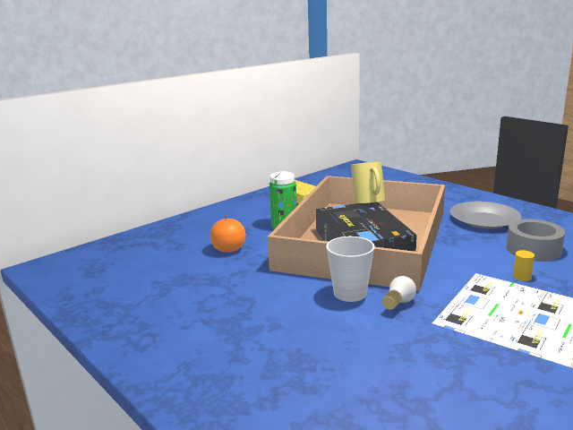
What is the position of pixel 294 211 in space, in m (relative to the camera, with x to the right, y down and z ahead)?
(0.017, -0.007, 1.215)

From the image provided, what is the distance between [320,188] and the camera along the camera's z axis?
1.377 meters

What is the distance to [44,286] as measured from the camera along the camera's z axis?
1.108 metres

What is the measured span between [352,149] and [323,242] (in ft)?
2.668

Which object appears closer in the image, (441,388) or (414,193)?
(441,388)

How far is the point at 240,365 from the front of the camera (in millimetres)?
842

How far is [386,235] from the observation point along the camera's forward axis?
1.119m

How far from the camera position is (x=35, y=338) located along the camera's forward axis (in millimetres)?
1273

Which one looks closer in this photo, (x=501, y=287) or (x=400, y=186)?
(x=501, y=287)

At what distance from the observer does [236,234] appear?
3.873ft

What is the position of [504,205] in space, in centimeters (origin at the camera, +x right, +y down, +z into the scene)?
(53.4, -2.3, 134.9)

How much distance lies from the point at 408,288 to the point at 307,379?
0.264 metres

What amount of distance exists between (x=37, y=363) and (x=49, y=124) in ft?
1.774

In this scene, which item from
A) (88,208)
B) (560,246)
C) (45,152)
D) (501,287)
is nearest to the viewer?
(501,287)

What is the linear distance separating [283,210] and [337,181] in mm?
217

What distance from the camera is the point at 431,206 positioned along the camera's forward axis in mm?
1363

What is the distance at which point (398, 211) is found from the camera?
1.384 meters
